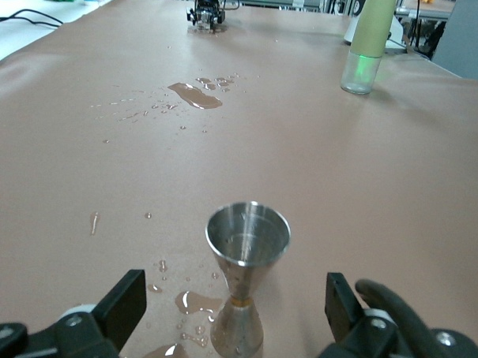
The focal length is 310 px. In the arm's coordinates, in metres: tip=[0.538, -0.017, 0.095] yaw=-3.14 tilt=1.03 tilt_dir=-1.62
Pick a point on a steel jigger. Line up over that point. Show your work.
Steel jigger: at (244, 274)
Going straight down, the gripper lands at: (236, 287)
Offset right in the image ≈ 0.004 m
Offset up in the image ≈ 0.004 m
Image right, in the arm's axes = (cos(yaw), sin(yaw)) = (cos(-3.14), sin(-3.14)) = (-1.000, -0.002)
Image up, in the arm's axes = (-sin(yaw), cos(yaw)) = (0.002, -1.000)
Move = offset right × image right + offset up × image up = 0.004 × (-1.000, -0.002) + 0.004 × (0.002, -1.000) = (-0.004, -0.004) m
New position = tip + move = (0.538, -0.017) + (-0.004, -0.004) = (0.534, -0.021) m
Distance to move = √((-0.004)² + (-0.004)²) = 0.006 m
Already lined up (within 0.02 m)? 0.006 < 0.02, so yes
